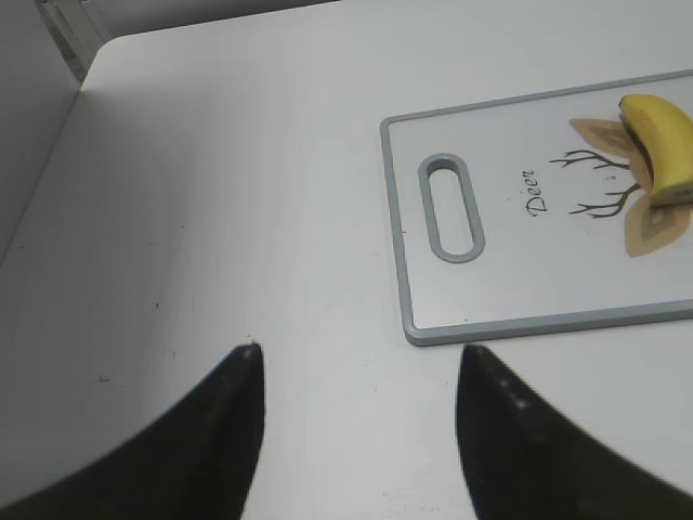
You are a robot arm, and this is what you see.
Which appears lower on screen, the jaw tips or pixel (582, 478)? pixel (582, 478)
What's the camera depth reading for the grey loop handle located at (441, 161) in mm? 438 millimeters
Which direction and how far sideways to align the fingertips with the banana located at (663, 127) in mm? 221 millimeters right
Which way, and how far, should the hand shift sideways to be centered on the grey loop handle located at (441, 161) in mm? 71 millimeters right
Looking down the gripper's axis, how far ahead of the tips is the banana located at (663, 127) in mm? 290 millimeters
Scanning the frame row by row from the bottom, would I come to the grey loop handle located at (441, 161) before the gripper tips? no
